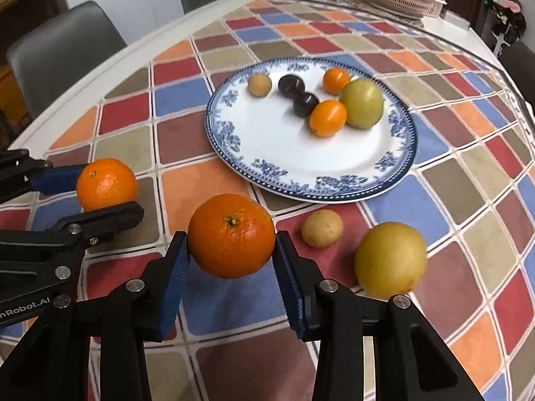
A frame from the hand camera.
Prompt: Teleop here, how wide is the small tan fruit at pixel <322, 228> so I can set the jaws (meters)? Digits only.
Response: 0.028

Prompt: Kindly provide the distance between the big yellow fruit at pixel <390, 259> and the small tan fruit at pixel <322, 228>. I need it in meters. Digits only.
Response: 0.050

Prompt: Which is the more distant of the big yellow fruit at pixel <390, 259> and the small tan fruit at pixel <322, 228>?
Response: small tan fruit

